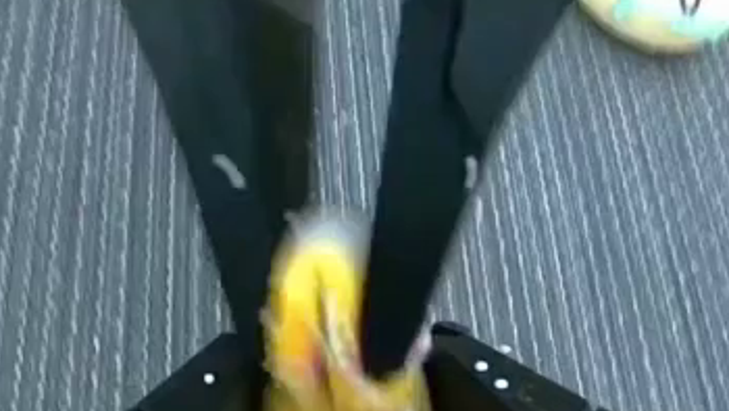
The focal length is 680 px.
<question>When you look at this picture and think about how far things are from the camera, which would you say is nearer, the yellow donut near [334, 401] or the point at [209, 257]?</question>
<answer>yellow donut near [334, 401]</answer>
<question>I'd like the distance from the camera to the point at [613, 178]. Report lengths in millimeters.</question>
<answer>275</answer>
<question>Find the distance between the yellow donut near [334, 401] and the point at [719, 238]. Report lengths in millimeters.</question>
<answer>241</answer>
